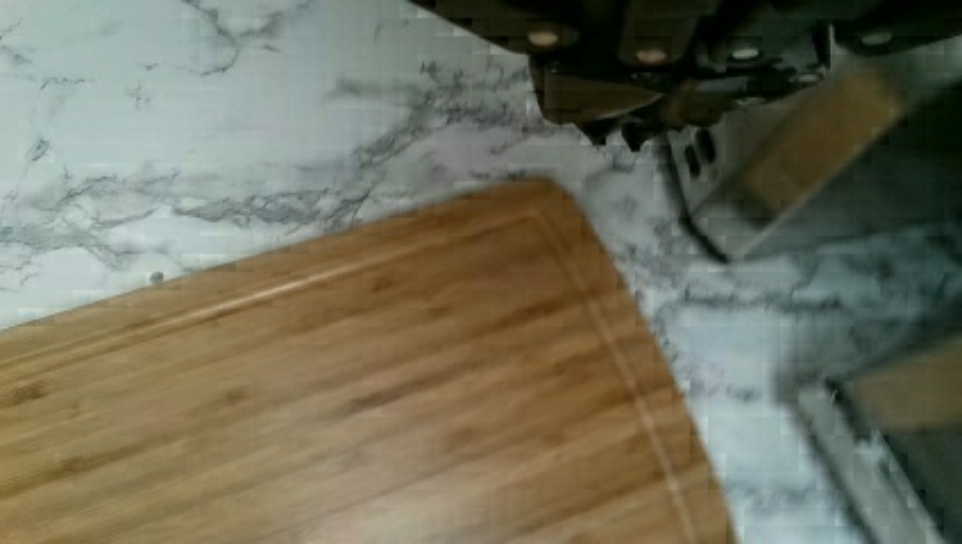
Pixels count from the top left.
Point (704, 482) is 1.9 centimetres above the counter.
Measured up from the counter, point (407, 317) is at 1.9 centimetres.
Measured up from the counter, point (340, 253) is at 1.9 centimetres.
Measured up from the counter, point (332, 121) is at 0.0 centimetres.
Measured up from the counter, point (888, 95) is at 15.5 centimetres.
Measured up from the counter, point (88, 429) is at 1.8 centimetres.
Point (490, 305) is 1.9 centimetres above the counter.
